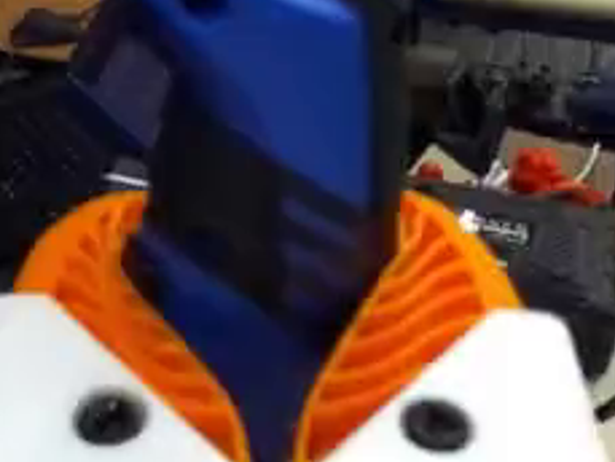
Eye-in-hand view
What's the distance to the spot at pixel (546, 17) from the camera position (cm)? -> 210.4
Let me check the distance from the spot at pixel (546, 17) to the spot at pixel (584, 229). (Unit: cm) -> 137.7
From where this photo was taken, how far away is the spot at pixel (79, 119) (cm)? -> 108.6
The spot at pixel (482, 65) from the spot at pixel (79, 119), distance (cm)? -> 224.7
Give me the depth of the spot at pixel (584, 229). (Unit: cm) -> 83.5
